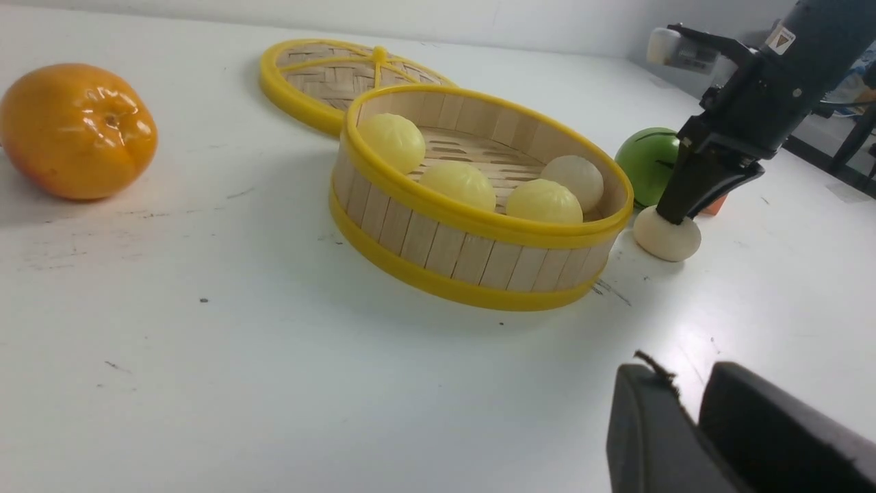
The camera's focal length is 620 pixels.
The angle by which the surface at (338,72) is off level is 12°.
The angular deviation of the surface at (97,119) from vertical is 41°.
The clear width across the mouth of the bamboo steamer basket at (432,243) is 8.1 inches.
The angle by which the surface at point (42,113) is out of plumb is 38°.
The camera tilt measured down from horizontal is 32°.
